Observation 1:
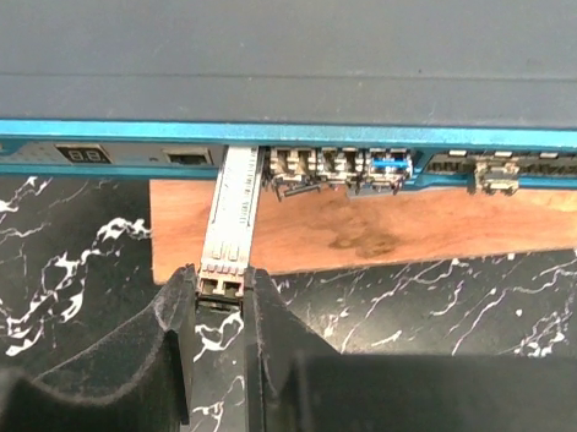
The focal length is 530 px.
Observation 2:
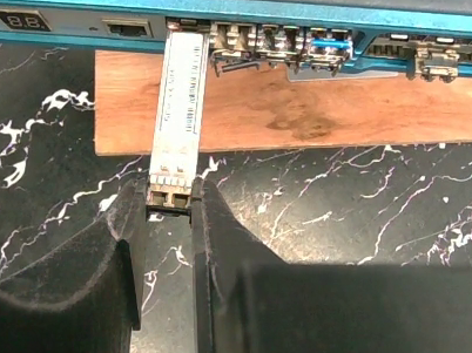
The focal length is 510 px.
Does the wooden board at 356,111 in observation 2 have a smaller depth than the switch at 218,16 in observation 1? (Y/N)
N.
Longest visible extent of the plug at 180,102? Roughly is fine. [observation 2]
5 cm.
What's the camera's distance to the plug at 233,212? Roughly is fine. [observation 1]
15 cm.
